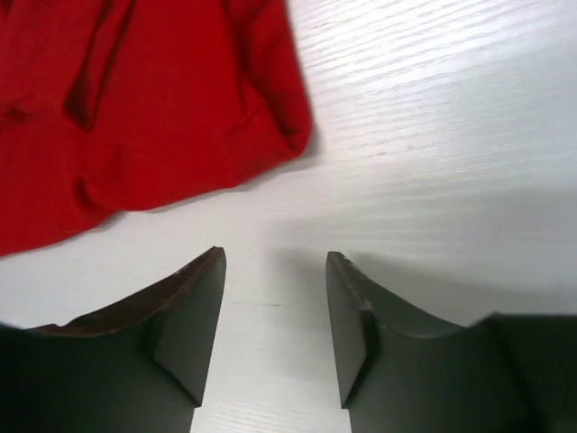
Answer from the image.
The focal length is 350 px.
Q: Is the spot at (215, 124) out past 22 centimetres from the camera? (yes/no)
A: No.
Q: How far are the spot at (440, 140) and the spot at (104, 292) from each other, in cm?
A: About 26.1 centimetres.
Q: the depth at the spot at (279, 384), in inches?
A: It's 8.3 inches away.
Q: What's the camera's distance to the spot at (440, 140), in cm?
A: 13.9 centimetres, roughly.
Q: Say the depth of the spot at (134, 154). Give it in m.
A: The camera is 0.201 metres from the spot at (134, 154).
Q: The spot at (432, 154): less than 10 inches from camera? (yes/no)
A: Yes.
